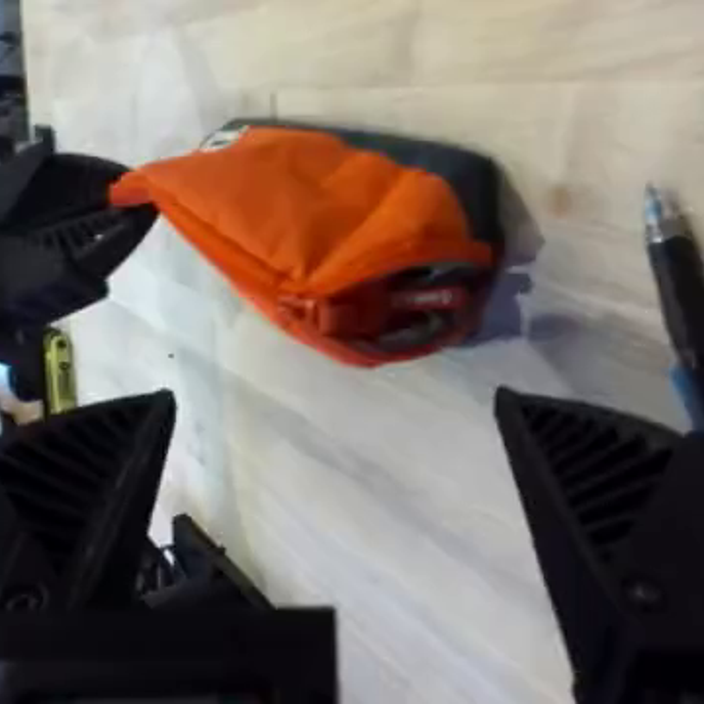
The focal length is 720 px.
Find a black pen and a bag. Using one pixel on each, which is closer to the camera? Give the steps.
Black pen: pixel (689, 304), depth: about 21.1 cm
Bag: pixel (341, 218), depth: about 26.6 cm
Comparison: 21.1 < 26.6
Closer to the camera: black pen
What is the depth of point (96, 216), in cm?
37.9
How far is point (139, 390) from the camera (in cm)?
65.6
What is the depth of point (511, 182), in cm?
27.0
